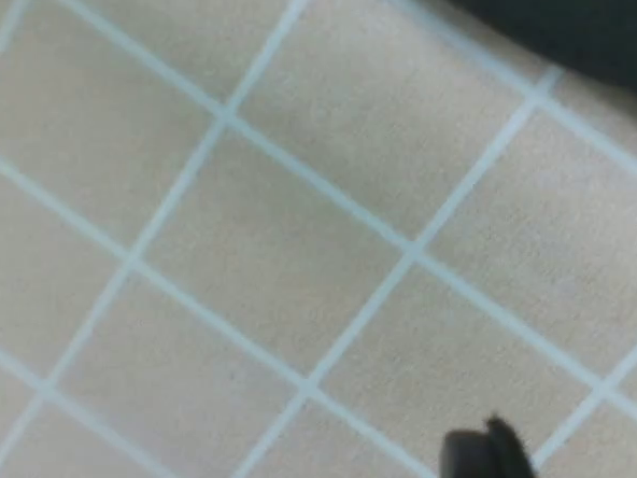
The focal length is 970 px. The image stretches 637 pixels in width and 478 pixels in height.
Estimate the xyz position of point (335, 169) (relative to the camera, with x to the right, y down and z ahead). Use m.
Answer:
(0.003, -0.014, 0.190)

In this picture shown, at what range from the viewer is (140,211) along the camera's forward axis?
0.203m

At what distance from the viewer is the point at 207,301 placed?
8.06 inches

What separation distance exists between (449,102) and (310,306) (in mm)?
50

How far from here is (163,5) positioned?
0.621ft

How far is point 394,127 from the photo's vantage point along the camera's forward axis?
0.608 feet

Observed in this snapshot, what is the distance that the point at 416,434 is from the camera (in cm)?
20.2

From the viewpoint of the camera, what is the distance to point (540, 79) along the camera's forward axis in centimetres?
17.6

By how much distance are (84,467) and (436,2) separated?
0.428ft

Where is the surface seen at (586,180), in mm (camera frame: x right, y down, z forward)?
(50, -11, 180)

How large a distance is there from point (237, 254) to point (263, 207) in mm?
12

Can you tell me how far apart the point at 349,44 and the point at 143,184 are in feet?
0.170

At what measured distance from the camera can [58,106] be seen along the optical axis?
200mm

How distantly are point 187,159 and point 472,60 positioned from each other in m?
0.060

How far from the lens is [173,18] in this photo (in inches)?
7.46

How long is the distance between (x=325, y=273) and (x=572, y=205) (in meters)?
0.050

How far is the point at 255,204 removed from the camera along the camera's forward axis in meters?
0.196

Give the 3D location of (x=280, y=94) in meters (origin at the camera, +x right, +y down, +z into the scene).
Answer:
(-0.007, -0.028, 0.189)
